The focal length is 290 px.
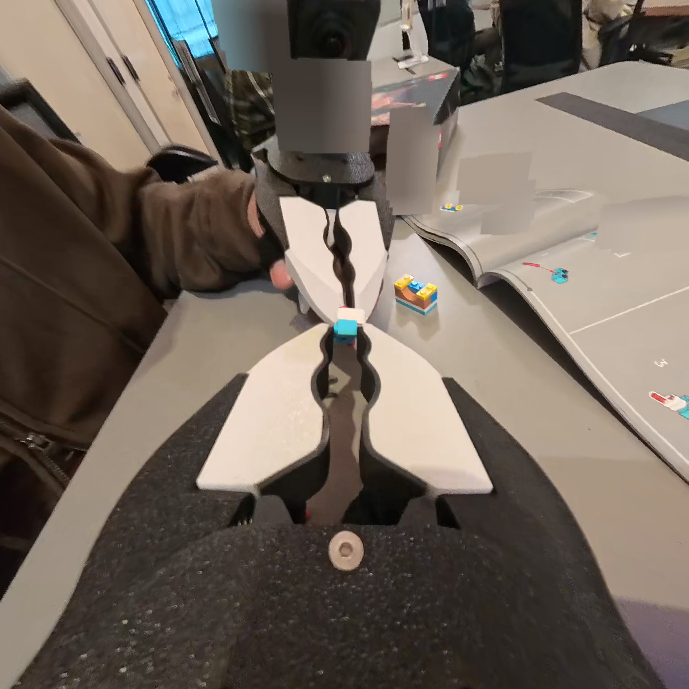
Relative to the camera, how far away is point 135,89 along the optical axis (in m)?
2.497

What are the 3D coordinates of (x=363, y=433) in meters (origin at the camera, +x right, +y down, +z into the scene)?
(0.005, 0.023, 0.076)

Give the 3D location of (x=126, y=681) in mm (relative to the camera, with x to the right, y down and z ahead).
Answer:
(-27, 43, 37)

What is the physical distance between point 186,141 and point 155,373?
391.8 cm

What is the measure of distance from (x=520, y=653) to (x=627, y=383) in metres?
0.181

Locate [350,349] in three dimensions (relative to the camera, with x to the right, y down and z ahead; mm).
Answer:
(6, 4, 237)

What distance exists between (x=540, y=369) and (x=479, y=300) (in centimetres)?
7.5

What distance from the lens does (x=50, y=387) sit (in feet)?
0.769

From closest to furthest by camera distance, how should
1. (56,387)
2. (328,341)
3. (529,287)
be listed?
(328,341)
(529,287)
(56,387)

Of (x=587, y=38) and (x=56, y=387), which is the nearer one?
(x=56, y=387)

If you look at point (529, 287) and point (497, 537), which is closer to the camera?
point (497, 537)

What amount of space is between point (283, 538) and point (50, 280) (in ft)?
1.013

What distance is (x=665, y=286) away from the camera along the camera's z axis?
0.598ft

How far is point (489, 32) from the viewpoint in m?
2.925

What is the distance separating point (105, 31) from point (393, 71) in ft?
7.785

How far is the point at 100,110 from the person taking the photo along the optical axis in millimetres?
2238

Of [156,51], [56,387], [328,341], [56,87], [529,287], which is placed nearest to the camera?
[328,341]

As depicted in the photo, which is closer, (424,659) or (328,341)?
(424,659)

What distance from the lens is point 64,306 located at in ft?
0.817

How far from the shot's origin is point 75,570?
171 mm

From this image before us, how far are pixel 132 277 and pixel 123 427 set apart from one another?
0.517ft

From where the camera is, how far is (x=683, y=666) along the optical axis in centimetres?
10.1

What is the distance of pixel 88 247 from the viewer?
0.266 meters
